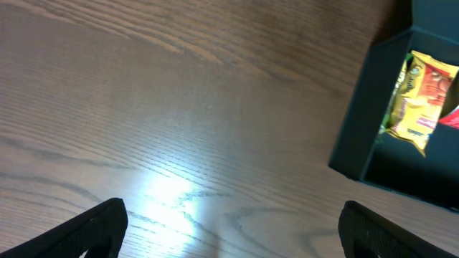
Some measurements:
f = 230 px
State the lateral offset of the yellow packet near (419, 99) with respect to the gripper tips. (Unit: inches) Number only. Use signs: + is left. -8.9
Robot, how far forward along the approach axis is the yellow packet near (419, 99) from your fingertips (inches)? Number only. 7.6
